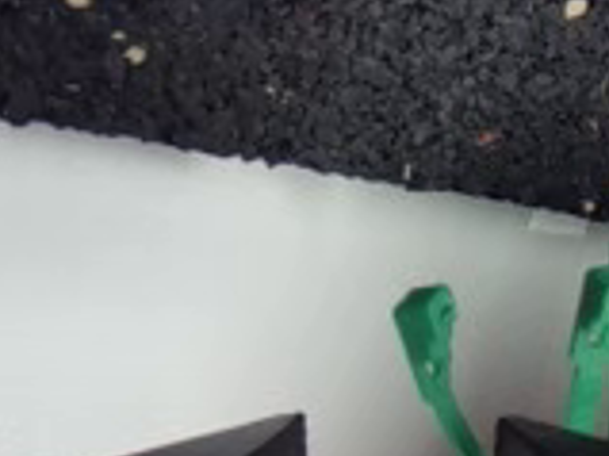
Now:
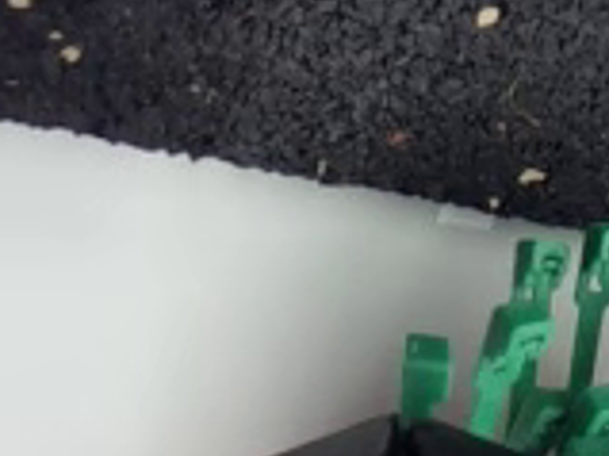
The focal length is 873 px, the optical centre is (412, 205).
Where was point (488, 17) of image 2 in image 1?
[576, 7]
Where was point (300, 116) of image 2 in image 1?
[383, 117]
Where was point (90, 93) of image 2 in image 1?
[157, 97]
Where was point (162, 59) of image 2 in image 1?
[233, 58]
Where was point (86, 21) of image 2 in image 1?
[150, 19]
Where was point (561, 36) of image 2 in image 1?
out of view
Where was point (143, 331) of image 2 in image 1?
[219, 352]
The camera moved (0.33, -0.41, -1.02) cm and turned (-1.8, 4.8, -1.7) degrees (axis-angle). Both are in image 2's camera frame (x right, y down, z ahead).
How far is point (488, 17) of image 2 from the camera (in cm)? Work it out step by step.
In image 1: (576, 7)
Lens distortion: too large to triangulate
Estimated depth ≈ 16.6 cm
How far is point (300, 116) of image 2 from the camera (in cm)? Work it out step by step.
In image 1: (383, 117)
Lens distortion: small
With the camera's turn undone = (383, 117) rotated by (1.8, -4.8, 1.7) degrees = (312, 87)
Disparity in y = 87 - 116 = -29 px
Pixels from centre = 87 - 205 = -118 px
Depth = (focal length × move down - pixels from centre × move ahead) / disparity = (873 × (-0.41) - (-118) × (-1.02)) / (-29) = (-357.93 - 120.36) / (-29) = -478.29 / (-29) = 16.5 cm
